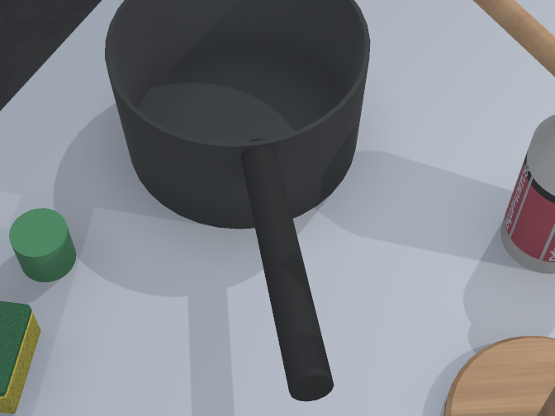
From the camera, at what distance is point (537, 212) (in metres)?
0.584

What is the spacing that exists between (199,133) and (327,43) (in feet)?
0.369

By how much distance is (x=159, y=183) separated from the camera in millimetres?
636

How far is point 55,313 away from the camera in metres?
0.614

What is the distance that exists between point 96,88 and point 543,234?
0.341 metres

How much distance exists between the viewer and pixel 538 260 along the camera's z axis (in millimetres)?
619

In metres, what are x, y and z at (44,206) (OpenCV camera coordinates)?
(-0.161, -0.001, 0.660)

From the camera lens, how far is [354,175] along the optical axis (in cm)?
67.4

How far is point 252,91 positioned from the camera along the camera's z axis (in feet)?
2.335

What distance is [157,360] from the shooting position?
0.596 meters

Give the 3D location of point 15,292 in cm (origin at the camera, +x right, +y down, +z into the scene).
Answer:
(-17.0, 5.5, 62.3)

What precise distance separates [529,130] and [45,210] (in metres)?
0.345

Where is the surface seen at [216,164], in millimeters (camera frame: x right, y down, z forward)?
(-37, -26, 586)

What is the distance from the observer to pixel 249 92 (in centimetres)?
71.1

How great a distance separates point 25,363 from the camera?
1.908 feet

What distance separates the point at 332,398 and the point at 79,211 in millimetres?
217

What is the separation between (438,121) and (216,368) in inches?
9.78
